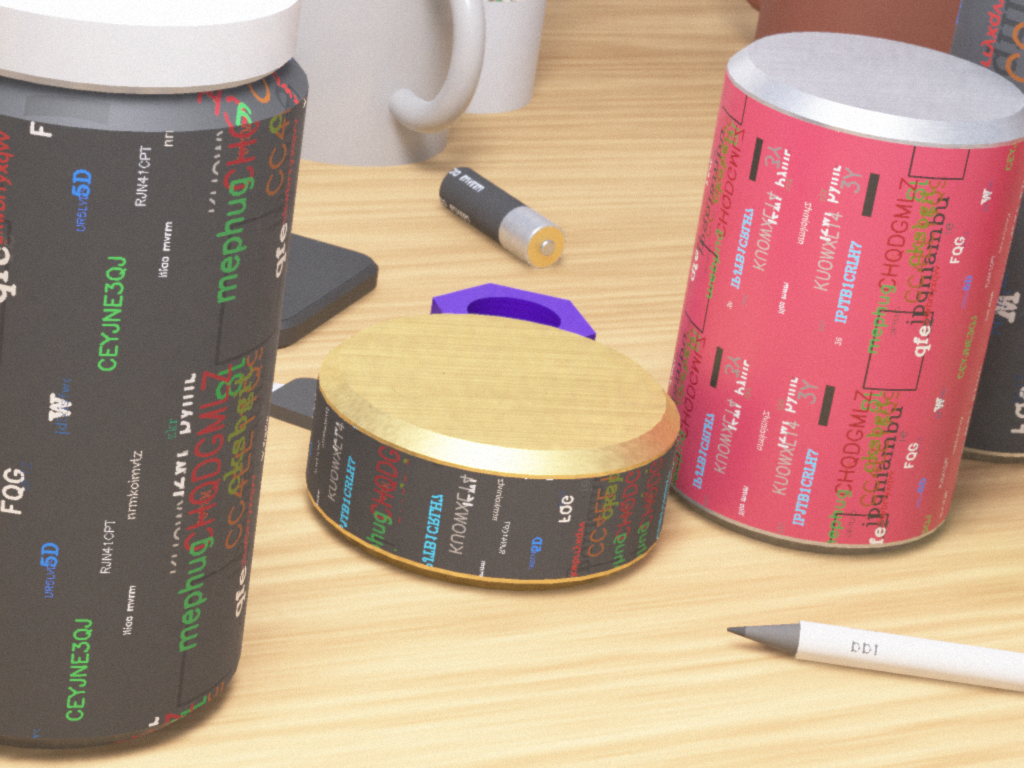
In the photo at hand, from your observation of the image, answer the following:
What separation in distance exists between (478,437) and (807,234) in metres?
0.090

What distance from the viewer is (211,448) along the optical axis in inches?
19.54

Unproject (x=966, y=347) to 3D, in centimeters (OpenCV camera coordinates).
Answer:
(10.7, -0.9, 62.8)

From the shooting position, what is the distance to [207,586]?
511mm

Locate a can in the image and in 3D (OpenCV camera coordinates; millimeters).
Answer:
(843, 289), at (76, -22, 610)

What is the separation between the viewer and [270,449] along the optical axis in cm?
65.0

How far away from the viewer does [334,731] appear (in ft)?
1.751

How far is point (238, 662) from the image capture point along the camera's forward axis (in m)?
0.540

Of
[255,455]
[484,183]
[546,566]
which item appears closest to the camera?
[255,455]

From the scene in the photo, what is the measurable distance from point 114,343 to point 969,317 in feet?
0.762

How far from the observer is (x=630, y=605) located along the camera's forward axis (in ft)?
1.975

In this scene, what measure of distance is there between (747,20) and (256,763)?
0.630 meters

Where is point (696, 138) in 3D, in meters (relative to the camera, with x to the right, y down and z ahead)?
(0.064, -0.086, 0.932)

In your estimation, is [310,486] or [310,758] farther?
[310,486]

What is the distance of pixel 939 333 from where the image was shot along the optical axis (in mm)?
620

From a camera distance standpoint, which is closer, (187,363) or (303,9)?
(187,363)

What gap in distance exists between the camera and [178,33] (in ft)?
1.503
